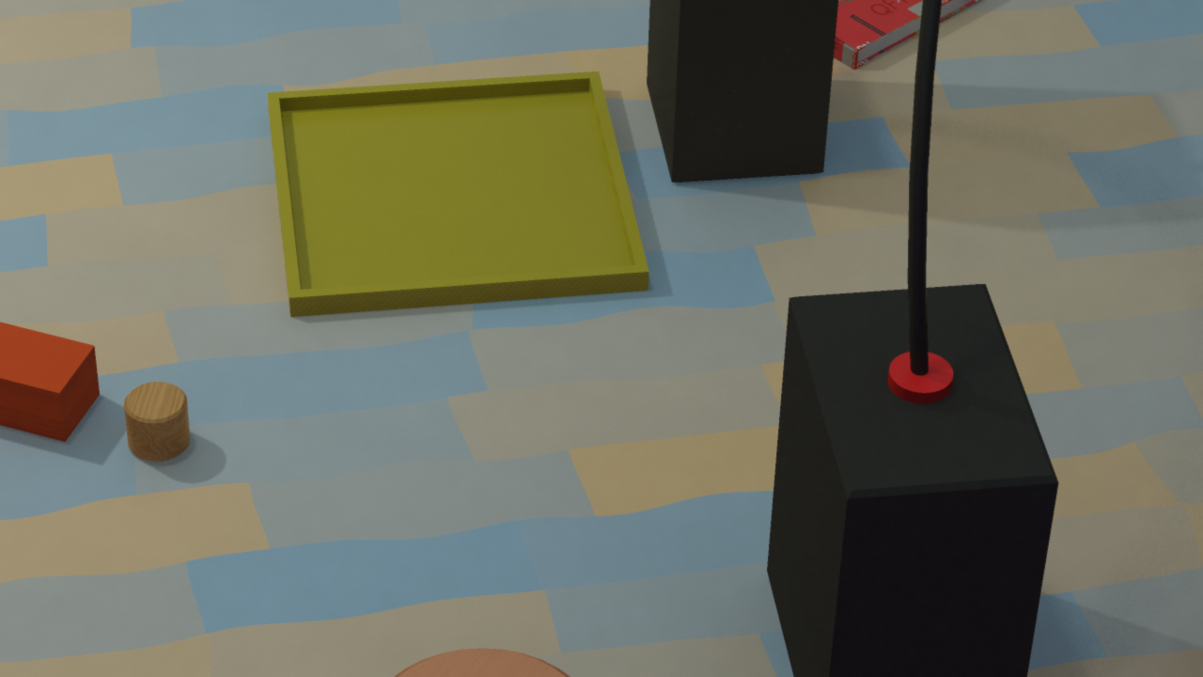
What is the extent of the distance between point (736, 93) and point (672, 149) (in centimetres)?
4.0

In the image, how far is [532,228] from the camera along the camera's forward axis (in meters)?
1.338

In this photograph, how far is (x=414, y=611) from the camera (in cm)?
116.2

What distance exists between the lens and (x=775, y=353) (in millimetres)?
1283

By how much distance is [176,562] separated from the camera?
3.868 ft

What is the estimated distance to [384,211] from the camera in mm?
1346

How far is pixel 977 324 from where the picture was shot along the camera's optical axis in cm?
108.1

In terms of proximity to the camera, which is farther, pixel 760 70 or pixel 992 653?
pixel 760 70

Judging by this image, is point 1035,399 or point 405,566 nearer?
point 405,566

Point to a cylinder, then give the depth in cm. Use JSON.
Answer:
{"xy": [157, 421], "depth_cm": 120.8}

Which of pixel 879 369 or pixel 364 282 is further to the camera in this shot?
pixel 364 282

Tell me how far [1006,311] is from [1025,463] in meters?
0.288

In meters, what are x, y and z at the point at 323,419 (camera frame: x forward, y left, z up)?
(1.244, 0.113, -0.033)

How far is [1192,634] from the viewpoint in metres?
1.162

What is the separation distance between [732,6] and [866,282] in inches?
5.18

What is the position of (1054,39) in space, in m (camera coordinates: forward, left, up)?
(1.465, -0.217, 0.142)

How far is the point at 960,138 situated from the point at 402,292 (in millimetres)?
280

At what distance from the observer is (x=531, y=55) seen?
4.740 ft
